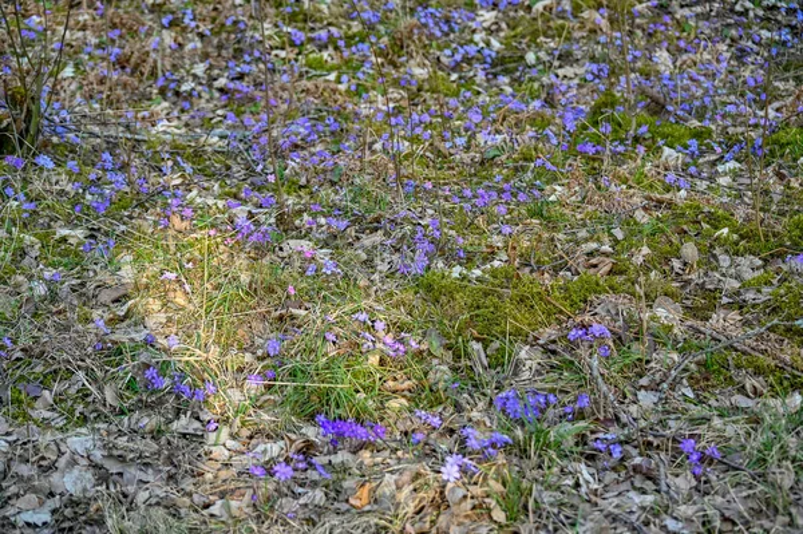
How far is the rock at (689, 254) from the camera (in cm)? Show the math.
Opposite edges: (690, 241), (690, 264)
Physical size ≈ 11.2 cm
Size in the image = 264 − 241 = 23 px
Focal length ≈ 850 px
Depth = focal length × physical size / size in the image = 850 × 11.2 / 23 = 413.9 cm
